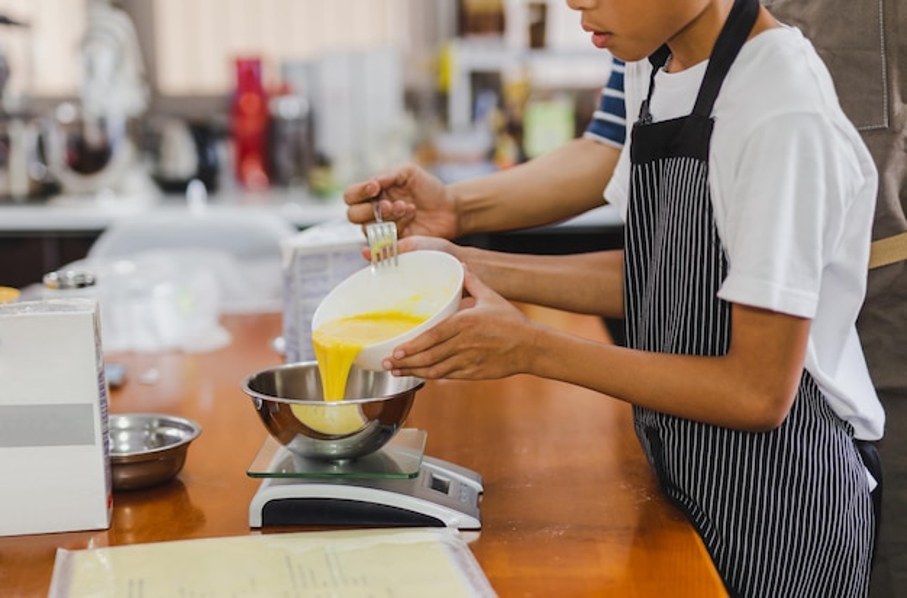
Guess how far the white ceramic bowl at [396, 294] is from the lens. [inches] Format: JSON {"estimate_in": 67.9}
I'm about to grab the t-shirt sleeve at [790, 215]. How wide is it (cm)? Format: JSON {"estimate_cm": 17.2}
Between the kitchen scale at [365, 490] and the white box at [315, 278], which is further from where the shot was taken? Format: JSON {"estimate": "white box"}
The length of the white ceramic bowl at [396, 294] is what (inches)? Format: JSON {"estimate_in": 6.3}
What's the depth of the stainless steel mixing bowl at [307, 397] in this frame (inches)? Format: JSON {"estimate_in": 67.8}
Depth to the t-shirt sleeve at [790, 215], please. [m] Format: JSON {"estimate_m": 1.486}
